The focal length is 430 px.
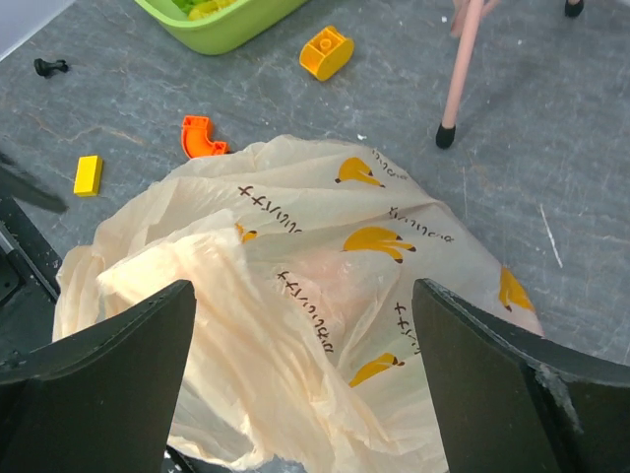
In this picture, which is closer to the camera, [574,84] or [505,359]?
[505,359]

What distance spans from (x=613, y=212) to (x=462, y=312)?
0.43 metres

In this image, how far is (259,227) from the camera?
31.3cm

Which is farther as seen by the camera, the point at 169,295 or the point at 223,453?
the point at 223,453

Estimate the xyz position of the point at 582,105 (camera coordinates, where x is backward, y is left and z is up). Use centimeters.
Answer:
(-48.6, -30.4, 14.8)

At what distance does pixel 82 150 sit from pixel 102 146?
0.094 feet

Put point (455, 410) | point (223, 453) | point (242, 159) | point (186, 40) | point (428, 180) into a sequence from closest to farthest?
point (455, 410)
point (223, 453)
point (242, 159)
point (428, 180)
point (186, 40)

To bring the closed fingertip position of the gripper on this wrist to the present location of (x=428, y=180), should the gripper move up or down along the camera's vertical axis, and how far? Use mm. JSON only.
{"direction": "up", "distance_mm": 80}

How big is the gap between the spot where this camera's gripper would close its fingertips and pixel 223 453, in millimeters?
134

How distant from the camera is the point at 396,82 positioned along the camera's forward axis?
0.53 m

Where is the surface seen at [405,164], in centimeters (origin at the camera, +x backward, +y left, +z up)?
(-48.7, -10.3, 8.2)

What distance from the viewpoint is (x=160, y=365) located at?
0.369 feet

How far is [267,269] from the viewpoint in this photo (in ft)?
1.06

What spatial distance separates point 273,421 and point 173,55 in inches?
21.32

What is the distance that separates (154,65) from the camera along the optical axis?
22.90 inches

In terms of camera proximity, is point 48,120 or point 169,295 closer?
point 169,295

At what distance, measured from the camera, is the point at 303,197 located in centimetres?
32.6

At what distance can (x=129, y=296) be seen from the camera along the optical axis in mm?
177

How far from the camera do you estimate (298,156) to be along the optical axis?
374 millimetres

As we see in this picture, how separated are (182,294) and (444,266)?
0.850 ft

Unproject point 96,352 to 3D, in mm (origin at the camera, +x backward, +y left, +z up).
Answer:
(-82, 43, -23)

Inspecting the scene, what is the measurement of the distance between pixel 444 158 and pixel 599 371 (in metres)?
0.44

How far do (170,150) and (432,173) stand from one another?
12.58 inches

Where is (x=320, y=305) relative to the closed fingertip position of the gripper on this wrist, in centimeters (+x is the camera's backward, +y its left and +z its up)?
(-16.6, -0.8, -3.4)

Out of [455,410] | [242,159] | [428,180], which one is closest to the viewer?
[455,410]

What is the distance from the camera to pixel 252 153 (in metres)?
0.37

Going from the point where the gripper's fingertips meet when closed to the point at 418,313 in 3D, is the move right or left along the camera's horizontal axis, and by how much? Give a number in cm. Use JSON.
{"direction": "right", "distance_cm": 3.8}
